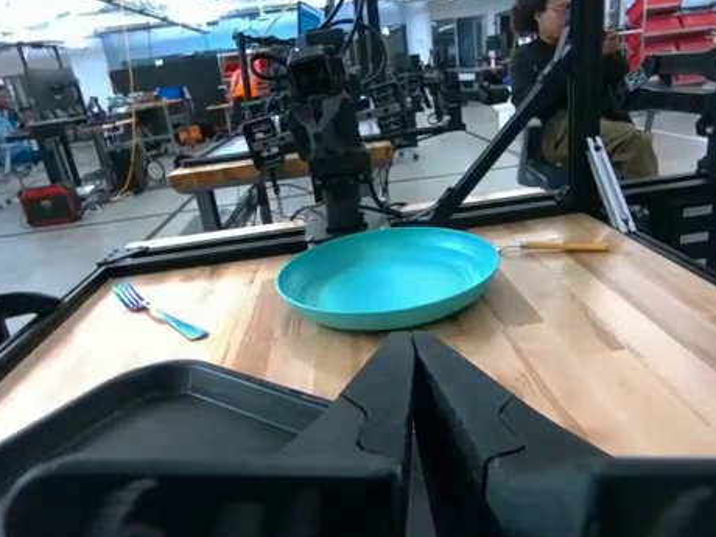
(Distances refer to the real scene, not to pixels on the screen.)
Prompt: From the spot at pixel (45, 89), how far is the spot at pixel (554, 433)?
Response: About 6198 millimetres.

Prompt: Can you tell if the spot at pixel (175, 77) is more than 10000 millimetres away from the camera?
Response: No.

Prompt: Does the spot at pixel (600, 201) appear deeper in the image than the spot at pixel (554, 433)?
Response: Yes.

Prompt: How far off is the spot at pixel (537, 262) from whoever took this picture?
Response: About 615 millimetres.

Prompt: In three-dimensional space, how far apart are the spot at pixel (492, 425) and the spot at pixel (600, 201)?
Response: About 770 millimetres.

